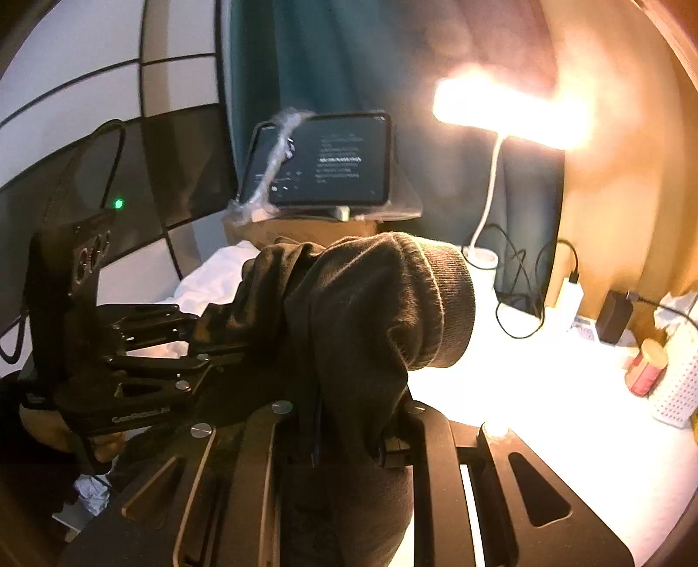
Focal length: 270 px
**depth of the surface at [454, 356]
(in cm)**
9.1 cm

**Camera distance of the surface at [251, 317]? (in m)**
0.145 m

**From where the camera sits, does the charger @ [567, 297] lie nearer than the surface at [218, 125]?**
yes

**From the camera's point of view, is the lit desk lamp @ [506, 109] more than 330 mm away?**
no

